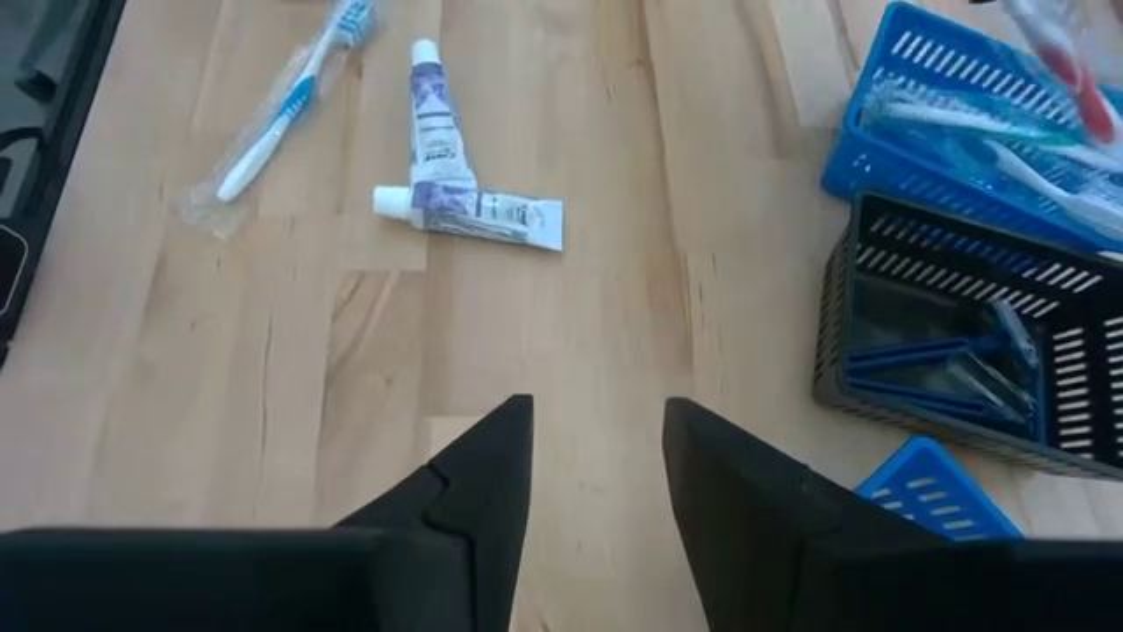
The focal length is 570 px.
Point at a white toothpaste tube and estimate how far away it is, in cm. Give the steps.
Pixel: (439, 208)
Edges: (375, 199), (562, 226)
Span in pixels = sqrt((562 - 375)^2 + (226 - 199)^2) = 189 px
Real span: about 10.0 cm
Depth = focal length * real span / span in pixels = 570 * 10.0 / 189 = 30.2 cm
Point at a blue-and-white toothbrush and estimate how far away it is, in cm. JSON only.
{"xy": [348, 32], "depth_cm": 34.9}
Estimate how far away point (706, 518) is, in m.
0.084
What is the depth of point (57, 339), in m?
0.272
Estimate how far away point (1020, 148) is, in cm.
30.4
